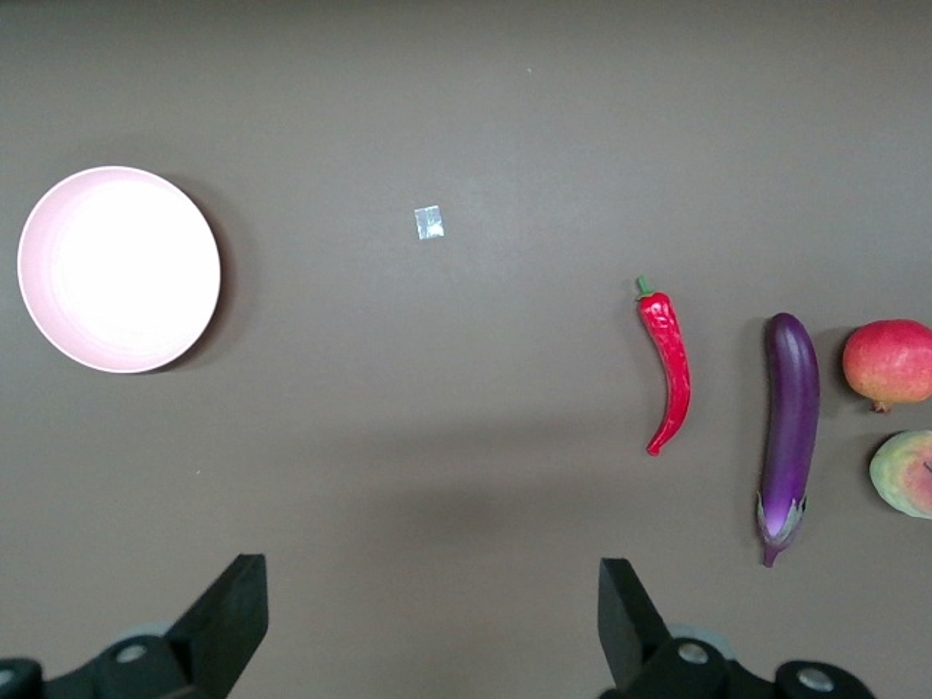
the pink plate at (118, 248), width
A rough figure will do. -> Approx. 20 centimetres
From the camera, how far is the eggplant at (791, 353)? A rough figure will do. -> Approx. 52 centimetres
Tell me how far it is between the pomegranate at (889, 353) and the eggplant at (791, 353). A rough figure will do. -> Approx. 8 centimetres
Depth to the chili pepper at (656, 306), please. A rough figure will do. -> Approx. 53 centimetres
